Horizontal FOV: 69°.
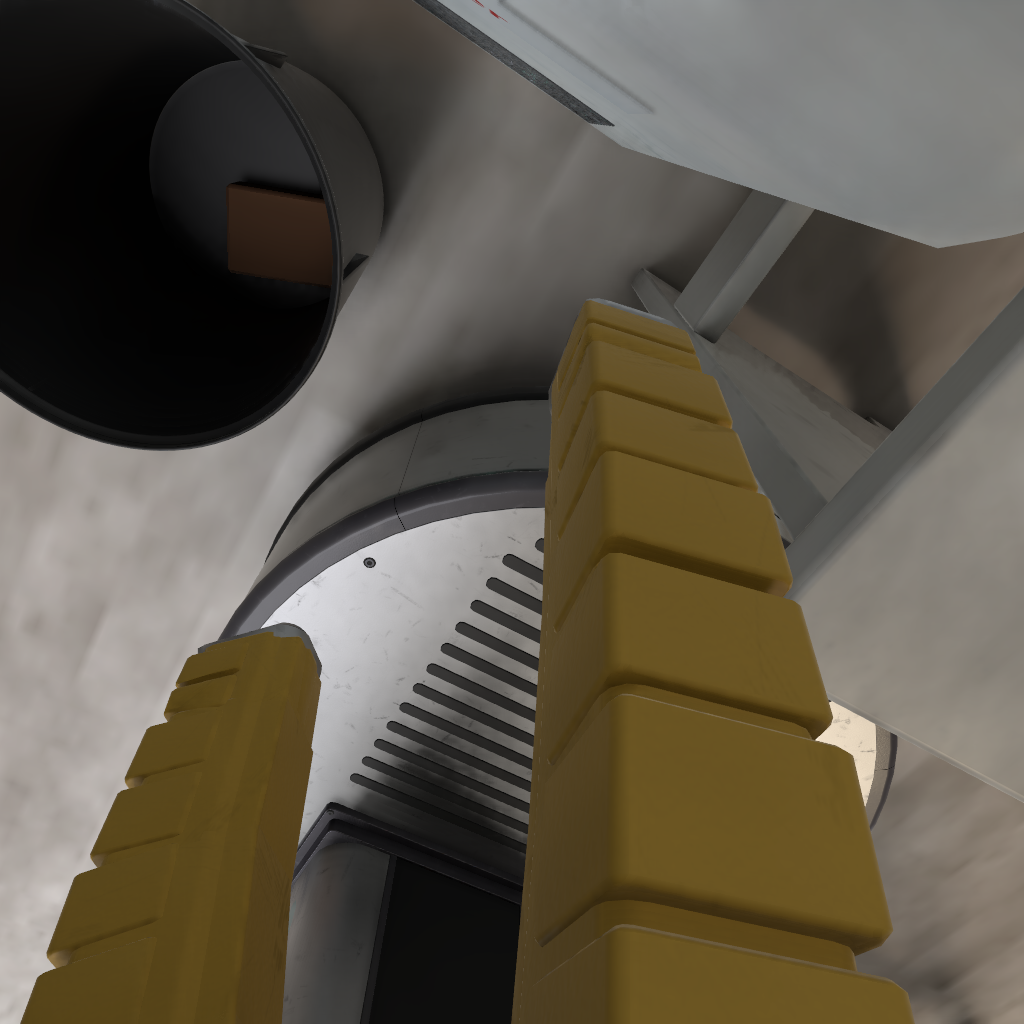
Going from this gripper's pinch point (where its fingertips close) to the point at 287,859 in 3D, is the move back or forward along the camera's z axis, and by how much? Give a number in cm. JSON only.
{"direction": "back", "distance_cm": 3.2}

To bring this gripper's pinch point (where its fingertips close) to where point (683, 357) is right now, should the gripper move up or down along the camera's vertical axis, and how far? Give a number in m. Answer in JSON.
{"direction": "up", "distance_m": 0.041}

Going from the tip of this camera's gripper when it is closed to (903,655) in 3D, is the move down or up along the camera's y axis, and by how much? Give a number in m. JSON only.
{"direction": "down", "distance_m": 0.023}

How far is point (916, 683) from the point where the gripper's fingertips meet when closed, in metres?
0.16

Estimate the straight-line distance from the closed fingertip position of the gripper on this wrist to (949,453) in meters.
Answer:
0.13

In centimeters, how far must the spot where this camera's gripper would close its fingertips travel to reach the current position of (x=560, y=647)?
7.7

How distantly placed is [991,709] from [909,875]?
985 millimetres

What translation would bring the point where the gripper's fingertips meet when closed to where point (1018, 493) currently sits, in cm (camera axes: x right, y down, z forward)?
(13.6, -2.5, 6.2)

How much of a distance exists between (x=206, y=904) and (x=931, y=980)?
55.63 inches

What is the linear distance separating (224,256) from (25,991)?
122.8 cm

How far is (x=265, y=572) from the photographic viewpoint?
56.1cm

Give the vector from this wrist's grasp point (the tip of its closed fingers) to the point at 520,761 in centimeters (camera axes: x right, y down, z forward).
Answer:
(0.6, 17.7, 45.5)

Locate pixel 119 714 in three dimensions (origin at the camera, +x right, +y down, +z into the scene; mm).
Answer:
(-475, 245, 909)

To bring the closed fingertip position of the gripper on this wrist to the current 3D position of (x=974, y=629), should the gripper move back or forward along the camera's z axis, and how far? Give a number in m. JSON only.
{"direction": "forward", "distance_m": 0.083}

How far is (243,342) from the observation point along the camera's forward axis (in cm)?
59.7

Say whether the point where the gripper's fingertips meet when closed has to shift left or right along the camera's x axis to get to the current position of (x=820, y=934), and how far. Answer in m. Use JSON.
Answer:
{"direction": "right", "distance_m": 0.017}

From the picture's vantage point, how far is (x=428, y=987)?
552 millimetres

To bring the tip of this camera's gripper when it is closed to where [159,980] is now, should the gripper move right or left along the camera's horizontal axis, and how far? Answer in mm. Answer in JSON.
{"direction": "left", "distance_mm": 39}

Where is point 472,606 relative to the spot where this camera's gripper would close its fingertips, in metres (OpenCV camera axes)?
(-0.028, 0.046, 0.386)

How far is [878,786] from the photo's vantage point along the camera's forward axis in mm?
605
